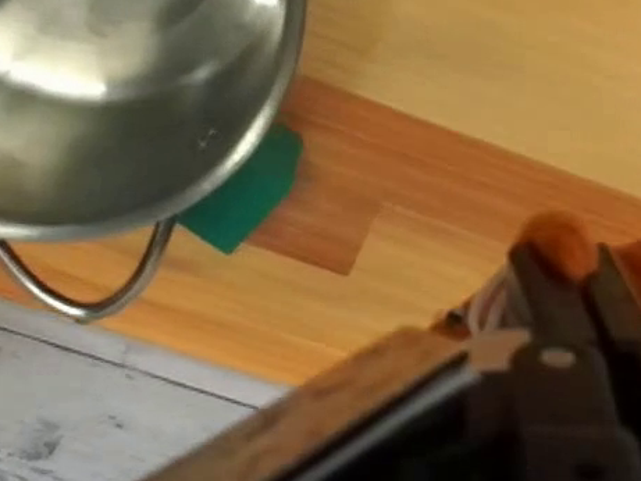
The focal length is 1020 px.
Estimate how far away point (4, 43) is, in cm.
27.3
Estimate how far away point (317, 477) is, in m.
0.097
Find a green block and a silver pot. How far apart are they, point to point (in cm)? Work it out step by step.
Green block: pixel (225, 217), depth ≈ 28.6 cm
Silver pot: pixel (15, 46), depth ≈ 27.3 cm
Offset in the image plane ≈ 7.1 cm
Depth offset = 28.6 - 27.3 = 1.3 cm
Distance = √(offset in the image plane² + depth offset²) = √(7.1² + 1.3²) = 7.2 cm
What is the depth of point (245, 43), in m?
0.259
